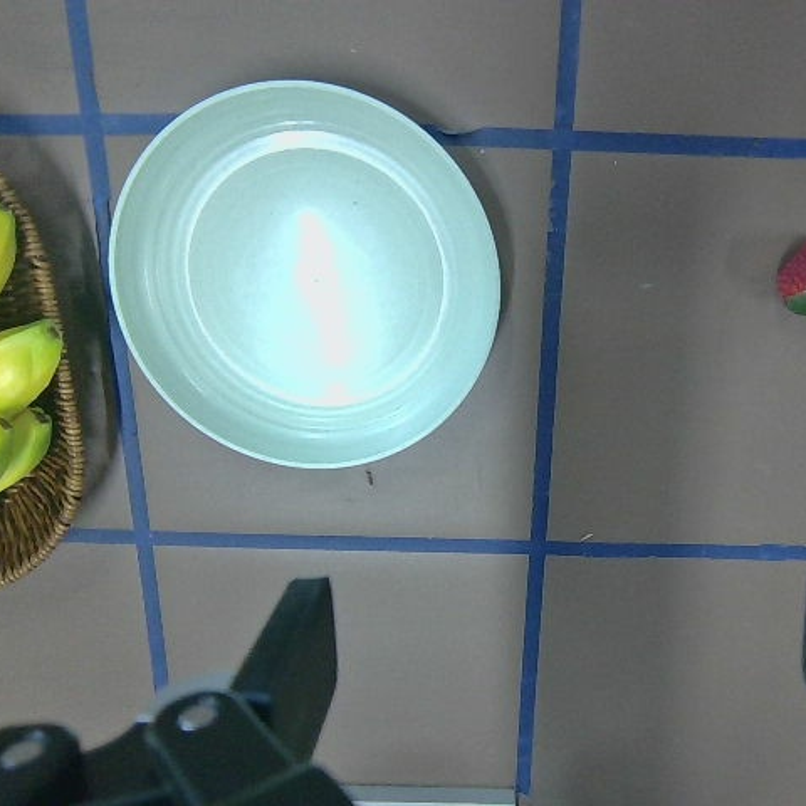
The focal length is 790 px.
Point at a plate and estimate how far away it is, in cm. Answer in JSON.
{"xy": [306, 261], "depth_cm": 41.2}
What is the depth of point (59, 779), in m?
0.090
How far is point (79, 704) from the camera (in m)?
0.515
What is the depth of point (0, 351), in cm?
36.7
